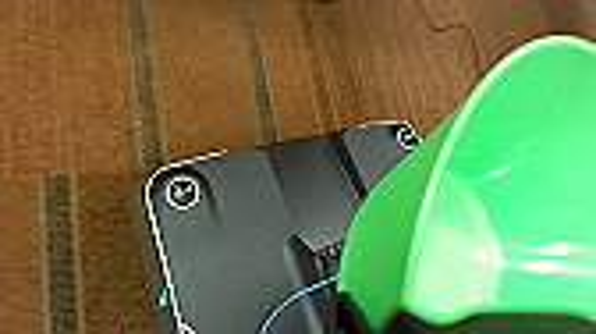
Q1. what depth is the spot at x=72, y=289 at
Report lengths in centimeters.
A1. 65.7

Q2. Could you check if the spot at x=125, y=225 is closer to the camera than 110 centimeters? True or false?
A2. true

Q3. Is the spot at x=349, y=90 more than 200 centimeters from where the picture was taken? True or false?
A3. false

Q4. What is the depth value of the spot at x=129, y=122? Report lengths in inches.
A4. 31.2

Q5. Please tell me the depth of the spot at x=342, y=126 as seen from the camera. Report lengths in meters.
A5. 1.098

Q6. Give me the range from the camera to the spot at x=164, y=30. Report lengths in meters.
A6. 0.892

